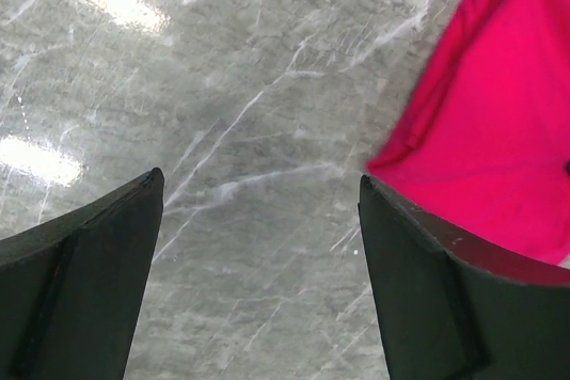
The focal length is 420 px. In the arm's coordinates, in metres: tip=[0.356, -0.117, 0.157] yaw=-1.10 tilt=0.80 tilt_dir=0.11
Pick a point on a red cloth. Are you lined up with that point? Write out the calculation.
Red cloth: at (517, 97)
Going straight down, the gripper lands at: (198, 129)
Gap right in the image: about 0.256 m
Gap up in the image: about 0.020 m
Image right, in the arm's axes = (cos(yaw), sin(yaw)) = (cos(-1.10), sin(-1.10)) = (0.454, -0.891)
Image up, in the arm's axes = (-sin(yaw), cos(yaw)) = (0.891, 0.454)
Move = gap right * image right + gap up * image up = 0.256 * (0.454, -0.891) + 0.020 * (0.891, 0.454) = (0.134, -0.219) m
Goal = tip + move = (0.356, -0.117) + (0.134, -0.219) = (0.490, -0.336) m
Distance to move = sqrt(0.134^2 + (-0.219)^2) = 0.257 m
Lined up (within 0.02 m)? 0.257 >= 0.02, so no
